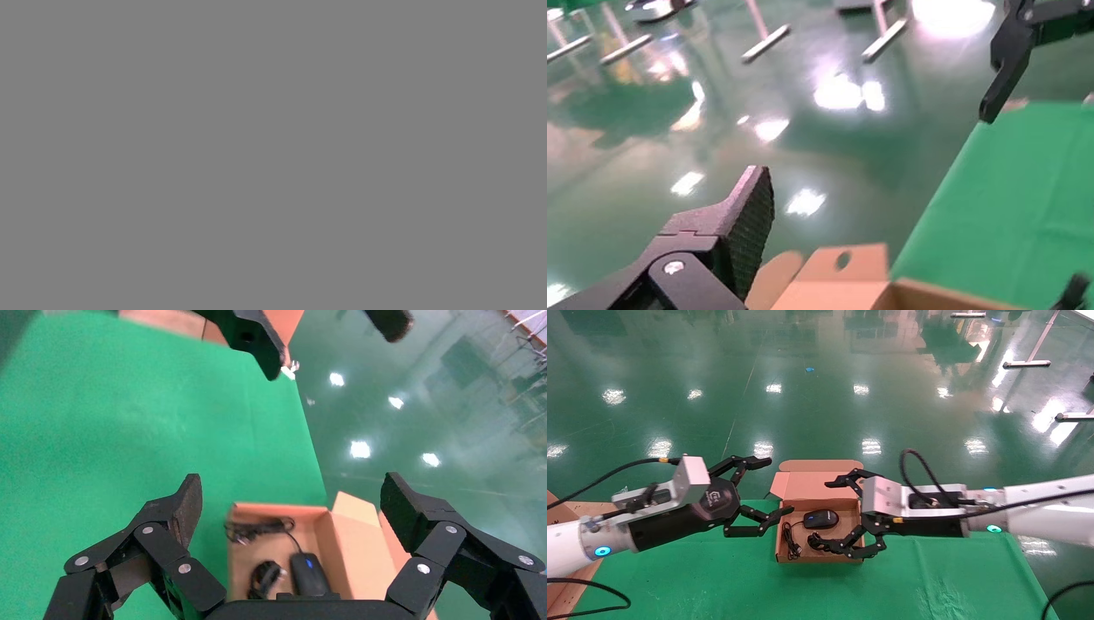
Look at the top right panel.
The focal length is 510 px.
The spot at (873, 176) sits 219 centimeters from the camera.
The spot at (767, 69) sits 350 centimeters from the camera.
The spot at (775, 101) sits 305 centimeters from the camera.
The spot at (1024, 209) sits 62 centimeters from the camera.
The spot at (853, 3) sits 390 centimeters from the camera.
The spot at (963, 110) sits 239 centimeters from the camera.
